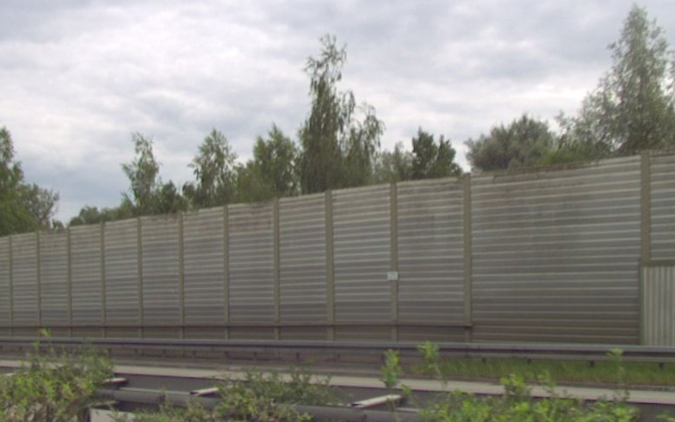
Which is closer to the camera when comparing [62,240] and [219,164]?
[62,240]

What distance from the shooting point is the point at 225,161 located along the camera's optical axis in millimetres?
59606

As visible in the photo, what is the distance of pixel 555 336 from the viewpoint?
19173 mm

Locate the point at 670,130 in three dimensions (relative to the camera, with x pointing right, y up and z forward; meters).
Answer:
(12.63, 2.88, 34.60)

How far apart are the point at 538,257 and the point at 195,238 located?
11.0 metres

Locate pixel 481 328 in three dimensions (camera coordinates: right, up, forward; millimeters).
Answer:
(3339, -2671, 20184)

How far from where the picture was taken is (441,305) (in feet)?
68.1

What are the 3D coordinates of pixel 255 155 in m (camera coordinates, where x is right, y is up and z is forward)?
(-4.26, 2.73, 44.17)

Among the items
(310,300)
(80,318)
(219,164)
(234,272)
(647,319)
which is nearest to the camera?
(647,319)

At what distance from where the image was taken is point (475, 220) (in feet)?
67.2

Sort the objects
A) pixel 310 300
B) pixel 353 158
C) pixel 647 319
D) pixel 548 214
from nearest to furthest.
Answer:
pixel 647 319 → pixel 548 214 → pixel 310 300 → pixel 353 158

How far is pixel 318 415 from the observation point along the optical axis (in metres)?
4.86

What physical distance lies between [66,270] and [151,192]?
112 feet

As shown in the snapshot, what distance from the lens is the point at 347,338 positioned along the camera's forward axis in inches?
880

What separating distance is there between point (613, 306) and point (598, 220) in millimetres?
1798

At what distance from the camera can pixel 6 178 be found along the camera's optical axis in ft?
165

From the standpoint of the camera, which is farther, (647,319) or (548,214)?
(548,214)

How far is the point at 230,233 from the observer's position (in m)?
25.2

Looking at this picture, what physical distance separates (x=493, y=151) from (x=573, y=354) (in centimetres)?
5997

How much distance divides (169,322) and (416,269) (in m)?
9.27

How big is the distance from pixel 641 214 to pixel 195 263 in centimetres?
1317

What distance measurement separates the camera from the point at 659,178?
18.3 m
